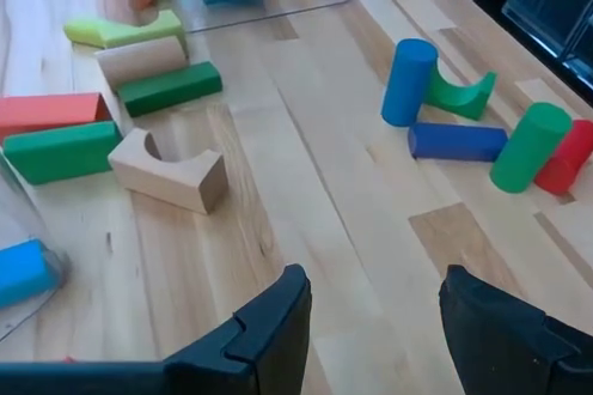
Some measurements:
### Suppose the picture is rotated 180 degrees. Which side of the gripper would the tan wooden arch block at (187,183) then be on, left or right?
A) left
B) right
B

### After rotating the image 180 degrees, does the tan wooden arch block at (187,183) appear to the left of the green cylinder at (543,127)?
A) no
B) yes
A

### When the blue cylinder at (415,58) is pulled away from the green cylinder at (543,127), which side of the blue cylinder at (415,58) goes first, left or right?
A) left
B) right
A

